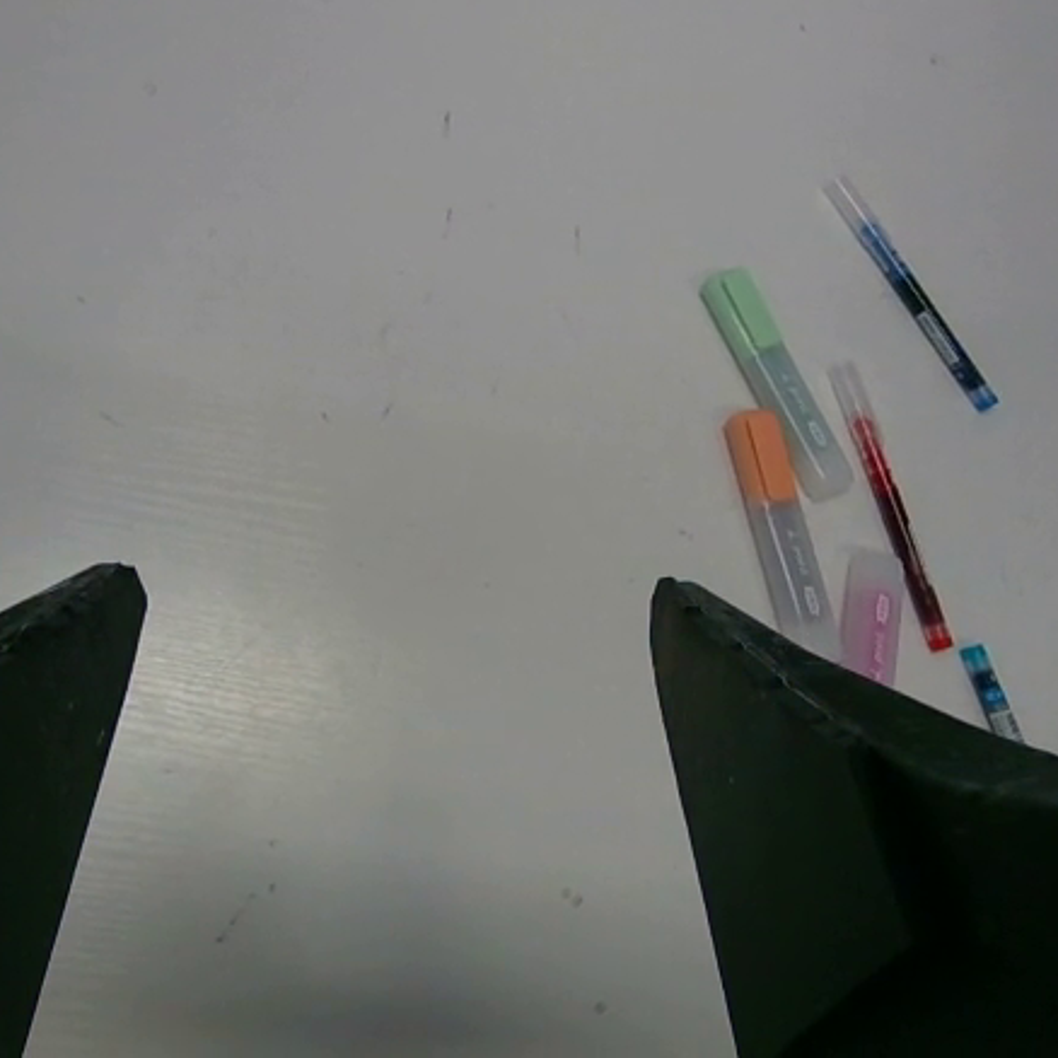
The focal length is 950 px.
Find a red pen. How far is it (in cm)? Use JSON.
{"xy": [890, 501], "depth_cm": 43.9}
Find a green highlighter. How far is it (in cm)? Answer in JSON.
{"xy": [771, 378], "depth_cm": 44.3}
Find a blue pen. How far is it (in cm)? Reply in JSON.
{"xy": [909, 293], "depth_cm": 47.8}
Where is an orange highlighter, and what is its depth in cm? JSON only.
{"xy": [771, 520], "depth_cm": 42.4}
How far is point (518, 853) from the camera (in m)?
0.366
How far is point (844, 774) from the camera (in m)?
0.081
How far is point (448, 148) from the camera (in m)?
0.460
